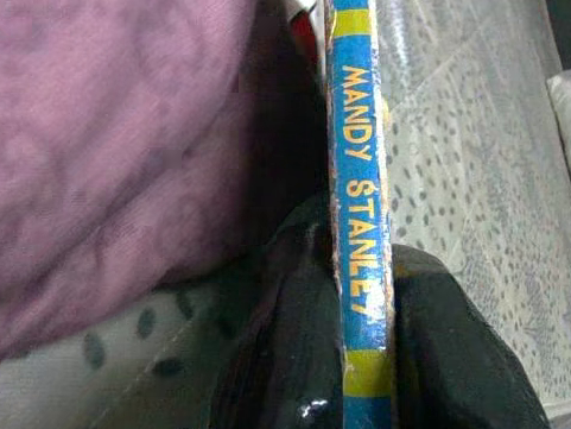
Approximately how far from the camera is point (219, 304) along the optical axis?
0.384ft

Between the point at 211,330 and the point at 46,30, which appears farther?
the point at 211,330

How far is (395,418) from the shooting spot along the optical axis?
0.065 m

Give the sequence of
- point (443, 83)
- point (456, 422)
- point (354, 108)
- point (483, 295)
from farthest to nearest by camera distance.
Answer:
1. point (443, 83)
2. point (483, 295)
3. point (354, 108)
4. point (456, 422)

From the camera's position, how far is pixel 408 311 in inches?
2.73

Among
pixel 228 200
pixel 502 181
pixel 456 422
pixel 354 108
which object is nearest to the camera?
pixel 456 422

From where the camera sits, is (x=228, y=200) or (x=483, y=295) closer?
(x=228, y=200)

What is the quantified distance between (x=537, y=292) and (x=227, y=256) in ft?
1.097

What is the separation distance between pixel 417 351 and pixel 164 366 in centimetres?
6.2

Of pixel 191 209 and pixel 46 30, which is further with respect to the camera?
pixel 191 209

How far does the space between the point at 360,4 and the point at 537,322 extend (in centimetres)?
32.9

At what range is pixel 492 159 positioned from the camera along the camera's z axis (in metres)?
0.357

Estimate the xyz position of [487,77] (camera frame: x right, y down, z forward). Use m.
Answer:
(0.175, -0.118, 0.408)

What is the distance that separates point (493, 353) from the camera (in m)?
0.062

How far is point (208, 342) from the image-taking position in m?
0.113

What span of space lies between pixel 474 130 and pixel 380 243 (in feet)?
0.991

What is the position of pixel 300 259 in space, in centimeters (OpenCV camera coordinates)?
(0.3, 0.7, 8.0)

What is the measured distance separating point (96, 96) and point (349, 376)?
5.2 centimetres

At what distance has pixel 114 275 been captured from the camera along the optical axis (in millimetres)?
87

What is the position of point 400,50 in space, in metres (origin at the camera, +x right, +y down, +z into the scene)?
(0.067, -0.095, 0.276)

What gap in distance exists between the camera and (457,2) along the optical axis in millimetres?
393

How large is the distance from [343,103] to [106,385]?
7.1 cm

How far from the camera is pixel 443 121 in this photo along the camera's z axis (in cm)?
29.8
